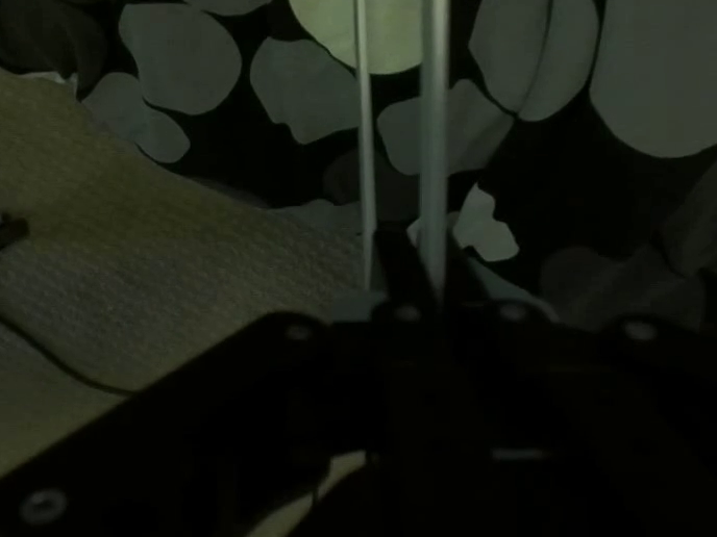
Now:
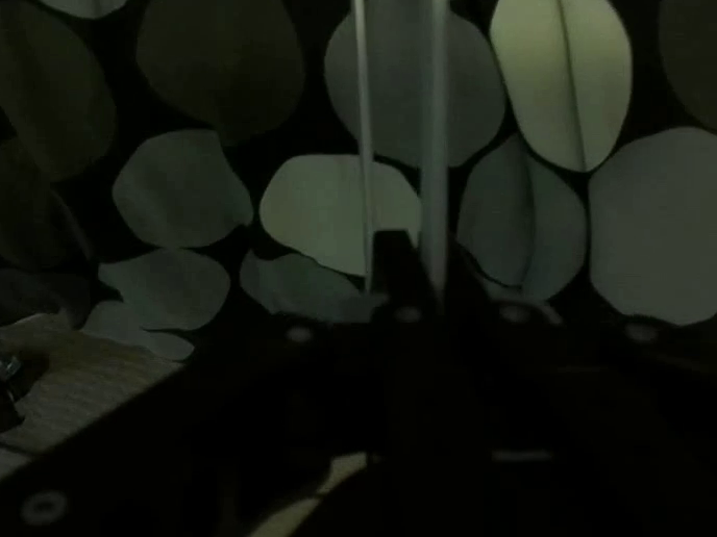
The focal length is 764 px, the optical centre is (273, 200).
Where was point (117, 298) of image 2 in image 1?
[130, 69]
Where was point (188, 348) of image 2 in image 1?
[183, 143]
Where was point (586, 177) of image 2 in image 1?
out of view
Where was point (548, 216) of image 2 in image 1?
[562, 25]
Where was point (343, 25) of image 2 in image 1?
out of view
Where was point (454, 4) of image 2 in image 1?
out of view
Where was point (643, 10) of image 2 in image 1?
out of view
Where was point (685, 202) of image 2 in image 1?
[694, 29]
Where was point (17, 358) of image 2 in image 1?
out of view
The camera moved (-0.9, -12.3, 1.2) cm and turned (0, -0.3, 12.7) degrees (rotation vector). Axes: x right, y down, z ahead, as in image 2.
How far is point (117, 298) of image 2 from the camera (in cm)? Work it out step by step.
Same point in image 1: (130, 69)
Lens distortion: small
Corrected for the turn = (130, 69) rotated by (0, 0.3, -12.7) degrees = (109, 103)
Disparity in y = 103 − 298 = -195 px
Pixels from centre = 103 − 200 = -97 px
Depth = (focal length × move down − pixels from centre × move ahead) ÷ disparity = (764 × (-12.3) − (-97) × 1.2) ÷ (-195) = (-9397.2 − (-116.4)) ÷ (-195) = -9280.8 ÷ (-195) = 47.6 cm
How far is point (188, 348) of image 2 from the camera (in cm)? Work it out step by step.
Same point in image 1: (183, 143)
Lens distortion: small
Corrected for the turn = (183, 143) rotated by (0, 0.3, -12.7) degrees = (177, 164)
Disparity in y = 164 − 348 = -184 px
Pixels from centre = 164 − 200 = -36 px
Depth = (focal length × move down − pixels from centre × move ahead) ÷ disparity = (764 × (-12.3) − (-36) × 1.2) ÷ (-184) = (-9397.2 − (-43.2)) ÷ (-184) = -9354 ÷ (-184) = 50.8 cm
